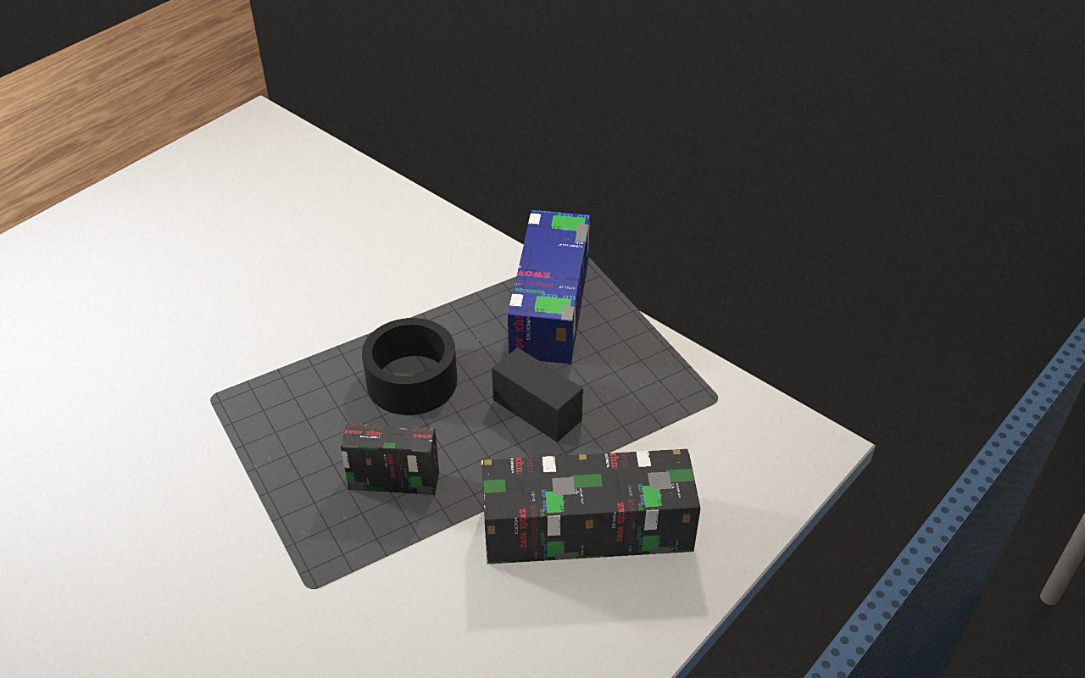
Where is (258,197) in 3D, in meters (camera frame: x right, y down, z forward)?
(-0.361, -0.179, 1.477)

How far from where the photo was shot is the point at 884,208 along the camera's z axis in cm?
262.4

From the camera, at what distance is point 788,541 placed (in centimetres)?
110.3

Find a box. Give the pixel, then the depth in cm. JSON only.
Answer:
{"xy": [390, 458], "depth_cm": 110.6}

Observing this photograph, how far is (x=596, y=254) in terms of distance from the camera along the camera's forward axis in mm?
2512

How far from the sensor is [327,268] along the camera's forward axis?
1381 millimetres

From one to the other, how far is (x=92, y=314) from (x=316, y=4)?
7.080ft

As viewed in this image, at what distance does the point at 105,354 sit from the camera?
1.28 meters

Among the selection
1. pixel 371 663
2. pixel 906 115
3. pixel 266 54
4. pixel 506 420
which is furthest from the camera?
pixel 266 54

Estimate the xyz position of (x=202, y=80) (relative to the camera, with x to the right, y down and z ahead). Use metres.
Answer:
(-0.454, -0.345, 1.552)

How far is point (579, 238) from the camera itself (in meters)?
1.31

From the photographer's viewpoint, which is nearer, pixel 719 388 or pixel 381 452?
pixel 381 452

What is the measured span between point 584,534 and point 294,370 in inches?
15.50

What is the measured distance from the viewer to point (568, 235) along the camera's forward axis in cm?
131.8

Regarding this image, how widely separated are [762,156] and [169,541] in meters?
1.98

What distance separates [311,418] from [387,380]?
9.7cm

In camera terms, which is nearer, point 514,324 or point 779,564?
point 779,564

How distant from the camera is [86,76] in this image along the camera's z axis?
4.638 ft
